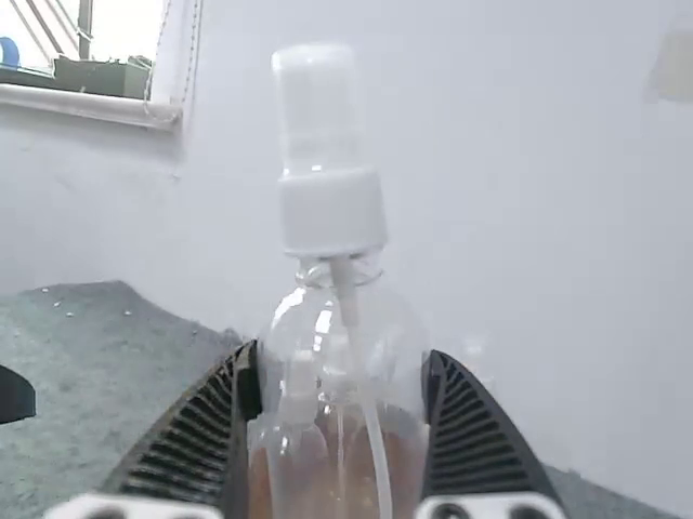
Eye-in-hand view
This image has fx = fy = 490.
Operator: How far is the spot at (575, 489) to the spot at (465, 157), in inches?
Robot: 12.4 inches
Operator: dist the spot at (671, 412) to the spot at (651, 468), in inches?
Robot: 2.1 inches
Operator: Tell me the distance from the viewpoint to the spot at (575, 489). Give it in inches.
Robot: 16.8 inches
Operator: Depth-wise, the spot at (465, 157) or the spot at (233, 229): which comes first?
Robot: the spot at (465, 157)
